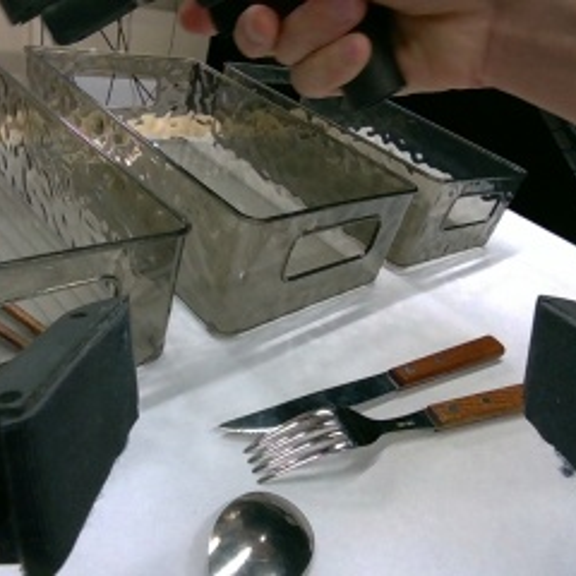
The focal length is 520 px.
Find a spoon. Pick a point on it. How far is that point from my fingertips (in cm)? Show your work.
Where the fingertips would meet: pixel (334, 323), depth ≈ 11.4 cm
Spoon: pixel (260, 541), depth ≈ 19.6 cm
Ahead = object depth - fingertip depth = 19.6 - 11.4 = 8.2 cm
Right of the fingertips ≈ -2.1 cm
Down from the fingertips ≈ 8.8 cm
Distance = √(ahead² + right² + down²) = √(8.2² + (-2.1)² + 8.8²) = 12.2 cm
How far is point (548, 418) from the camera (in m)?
0.091
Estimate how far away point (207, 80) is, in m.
0.474
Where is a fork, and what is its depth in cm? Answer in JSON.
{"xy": [330, 430], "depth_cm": 23.4}
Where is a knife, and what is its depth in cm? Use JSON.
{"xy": [478, 351], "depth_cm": 33.0}
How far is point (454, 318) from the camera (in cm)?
37.3
